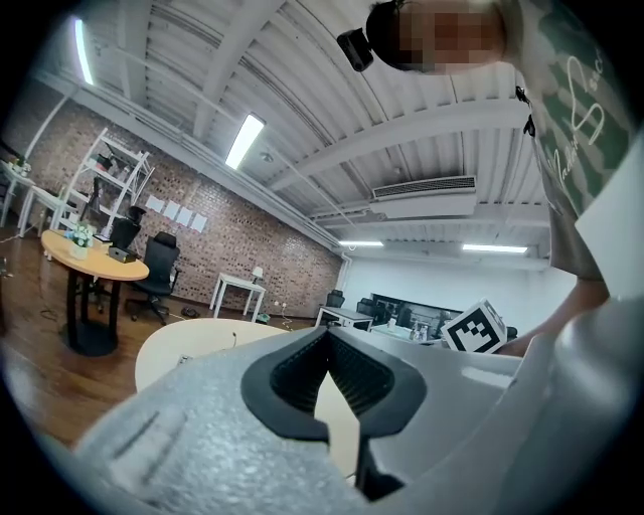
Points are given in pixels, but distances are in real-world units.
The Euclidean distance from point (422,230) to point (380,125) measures 8.8 feet.
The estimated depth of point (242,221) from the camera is 9.4 feet.
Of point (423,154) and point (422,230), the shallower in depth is point (423,154).
